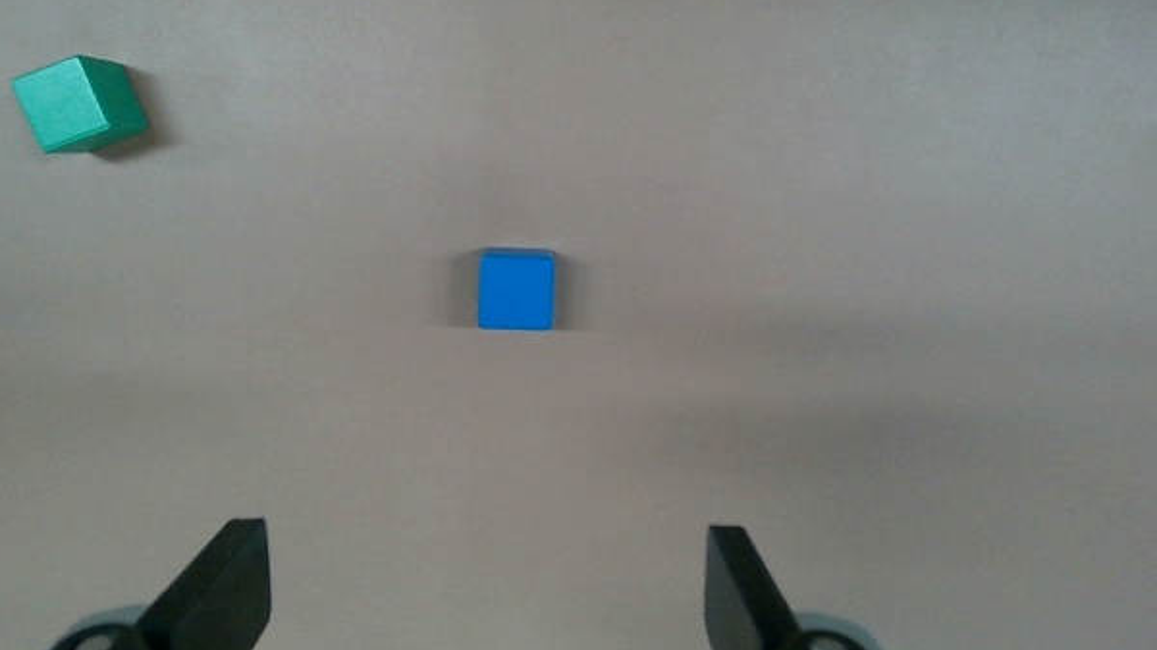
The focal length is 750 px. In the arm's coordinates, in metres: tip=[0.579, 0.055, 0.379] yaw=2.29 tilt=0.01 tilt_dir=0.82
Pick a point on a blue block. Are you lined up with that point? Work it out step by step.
Blue block: pixel (515, 276)
Spot straight below the gripper: (523, 298)
Error right in the image ≈ -0.005 m
Error up in the image ≈ 0.015 m
Image right, in the arm's axes = (cos(yaw), sin(yaw)) = (cos(2.29), sin(2.29)) = (-0.659, 0.752)
Image up, in the arm's axes = (-sin(yaw), cos(yaw)) = (-0.752, -0.659)
Move = error right × image right + error up × image up = -0.005 × (-0.659, 0.752) + 0.015 × (-0.752, -0.659) = (-0.008, -0.014) m
Goal = tip + move = (0.579, 0.055) + (-0.008, -0.014) = (0.571, 0.041) m
Length of the move = √((-0.008)² + (-0.014)²) = 0.016 m
Lined up (within 0.02 m)? 0.016 < 0.02, so yes
